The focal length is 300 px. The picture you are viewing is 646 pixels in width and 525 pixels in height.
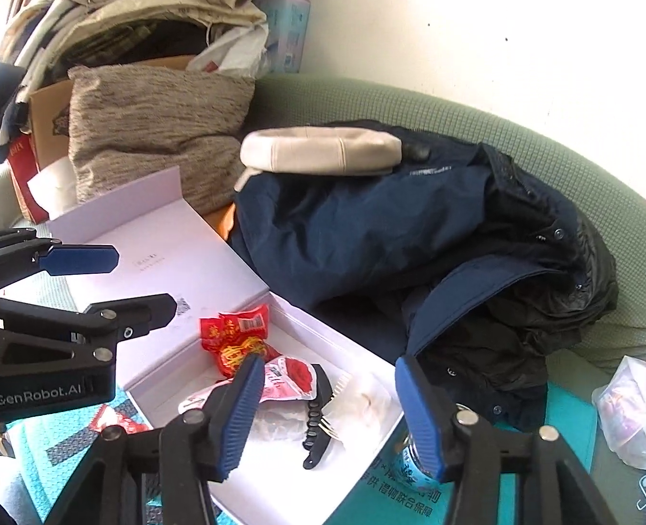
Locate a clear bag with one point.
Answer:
[367,403]

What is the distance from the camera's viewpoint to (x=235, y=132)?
52.9cm

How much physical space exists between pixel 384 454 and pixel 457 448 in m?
0.253

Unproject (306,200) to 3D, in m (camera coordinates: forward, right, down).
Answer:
(0.350, -0.020, -0.075)

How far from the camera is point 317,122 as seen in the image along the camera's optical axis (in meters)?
0.538

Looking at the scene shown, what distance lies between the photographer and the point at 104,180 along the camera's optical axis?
327 millimetres

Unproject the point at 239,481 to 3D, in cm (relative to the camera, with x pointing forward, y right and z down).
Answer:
(21.7, -8.3, 21.1)

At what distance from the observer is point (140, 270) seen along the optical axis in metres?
0.316

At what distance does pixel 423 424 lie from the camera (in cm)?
7.5

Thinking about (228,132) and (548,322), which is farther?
(228,132)

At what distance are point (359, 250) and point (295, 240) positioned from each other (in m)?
0.074

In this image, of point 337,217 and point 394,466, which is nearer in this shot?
point 394,466

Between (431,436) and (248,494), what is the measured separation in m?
0.245

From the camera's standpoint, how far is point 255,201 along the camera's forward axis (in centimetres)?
34.5

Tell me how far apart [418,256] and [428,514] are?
0.273 meters

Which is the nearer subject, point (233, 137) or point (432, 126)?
point (432, 126)

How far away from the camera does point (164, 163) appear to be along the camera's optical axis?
1.274 feet

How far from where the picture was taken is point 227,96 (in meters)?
0.480
